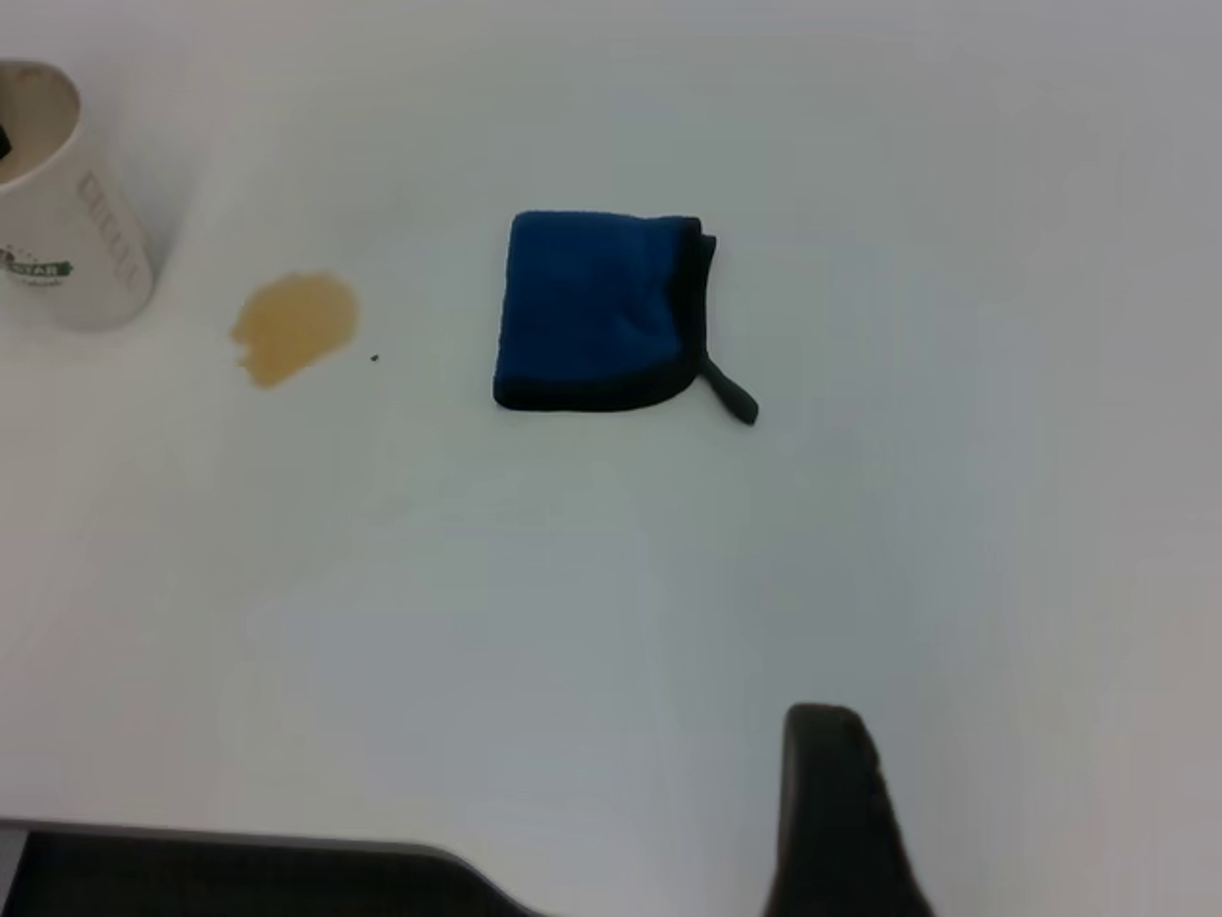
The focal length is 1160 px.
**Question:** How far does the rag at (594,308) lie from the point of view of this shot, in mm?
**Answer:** Estimated at 597 millimeters.

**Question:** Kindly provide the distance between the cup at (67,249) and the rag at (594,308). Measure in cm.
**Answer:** Looks like 25.3 centimeters.

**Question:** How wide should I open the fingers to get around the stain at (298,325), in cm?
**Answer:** Looks like 6.6 centimeters.

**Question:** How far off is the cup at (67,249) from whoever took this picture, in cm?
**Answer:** About 55.2 centimeters.

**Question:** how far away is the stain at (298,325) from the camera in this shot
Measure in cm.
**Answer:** Approximately 60.8 centimeters.

